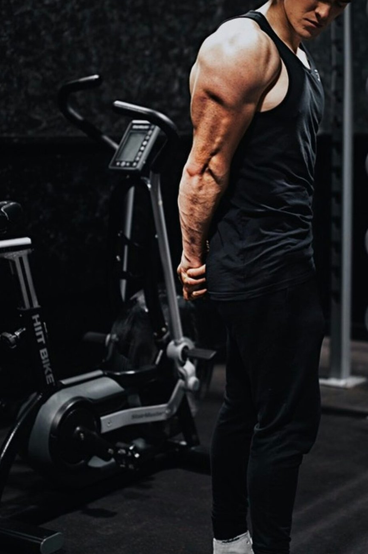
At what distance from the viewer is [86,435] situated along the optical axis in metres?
3.14

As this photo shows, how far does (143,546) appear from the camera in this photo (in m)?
2.92

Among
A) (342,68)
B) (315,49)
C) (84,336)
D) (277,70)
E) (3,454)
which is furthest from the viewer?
(315,49)

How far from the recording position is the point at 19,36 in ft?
13.0

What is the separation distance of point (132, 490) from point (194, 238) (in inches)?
52.5

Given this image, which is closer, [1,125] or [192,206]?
[192,206]

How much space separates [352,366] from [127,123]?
1664 mm

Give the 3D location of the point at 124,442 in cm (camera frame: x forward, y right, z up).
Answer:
(338, -19, -54)

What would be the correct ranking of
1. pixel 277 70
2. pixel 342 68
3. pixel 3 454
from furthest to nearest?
pixel 342 68, pixel 3 454, pixel 277 70

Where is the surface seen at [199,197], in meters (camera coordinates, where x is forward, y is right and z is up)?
(2.24, 0.03, 0.17)

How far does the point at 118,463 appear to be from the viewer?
10.7ft

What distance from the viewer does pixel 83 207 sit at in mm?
4251

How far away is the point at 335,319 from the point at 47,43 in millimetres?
1739

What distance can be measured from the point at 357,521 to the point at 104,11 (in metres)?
2.40

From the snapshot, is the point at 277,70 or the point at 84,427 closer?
the point at 277,70

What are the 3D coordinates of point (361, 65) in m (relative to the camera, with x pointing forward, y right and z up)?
(6.03, 1.06, 1.27)

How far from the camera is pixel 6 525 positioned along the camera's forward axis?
2.92m

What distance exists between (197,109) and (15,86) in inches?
76.8

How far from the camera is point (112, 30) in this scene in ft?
14.3

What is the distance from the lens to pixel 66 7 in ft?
13.6

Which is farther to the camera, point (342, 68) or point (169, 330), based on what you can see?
point (342, 68)

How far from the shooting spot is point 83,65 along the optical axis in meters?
4.25

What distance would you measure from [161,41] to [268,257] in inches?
104
